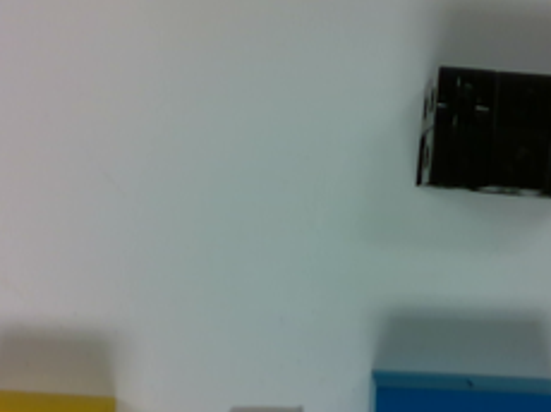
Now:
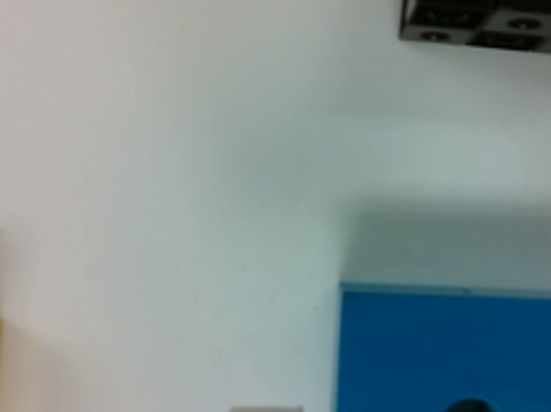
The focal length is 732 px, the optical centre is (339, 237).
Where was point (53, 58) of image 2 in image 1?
[157, 203]
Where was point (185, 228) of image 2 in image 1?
[254, 330]
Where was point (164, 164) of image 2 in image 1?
[239, 281]
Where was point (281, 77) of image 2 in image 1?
[327, 216]
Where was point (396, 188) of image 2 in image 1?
[415, 298]
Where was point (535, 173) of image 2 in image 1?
[521, 288]
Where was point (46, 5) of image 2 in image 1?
[152, 164]
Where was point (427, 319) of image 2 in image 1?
[439, 408]
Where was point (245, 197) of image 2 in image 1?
[300, 306]
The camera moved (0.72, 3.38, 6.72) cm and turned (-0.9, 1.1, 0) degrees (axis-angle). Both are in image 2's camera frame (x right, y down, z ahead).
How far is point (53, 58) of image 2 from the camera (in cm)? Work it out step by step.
Same point in image 1: (157, 203)
Lens distortion: small
Without the rotation = (157, 203) rotated by (0.9, -1.1, 0) degrees = (142, 191)
Parallax in y = 191 − 58 = 133 px
Pixels from centre = 191 − 237 = -46 px
Depth = (focal length × move down − pixels from centre × move ahead) / parallax = (732 × 3.38 − (-46) × 6.72) / 133 = (2474.16 − (-309.12)) / 133 = 2783.28 / 133 = 20.9 cm
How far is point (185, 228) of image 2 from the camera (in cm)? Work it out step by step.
Same point in image 1: (254, 330)
Lens distortion: small
Without the rotation = (254, 330) rotated by (0.9, -1.1, 0) degrees = (240, 319)
Parallax in y = 319 − 228 = 91 px
Pixels from centre = 319 − 237 = 82 px
Depth = (focal length × move down − pixels from centre × move ahead) / parallax = (732 × 3.38 − 82 × 6.72) / 91 = (2474.16 − 551.04) / 91 = 1923.12 / 91 = 21.1 cm
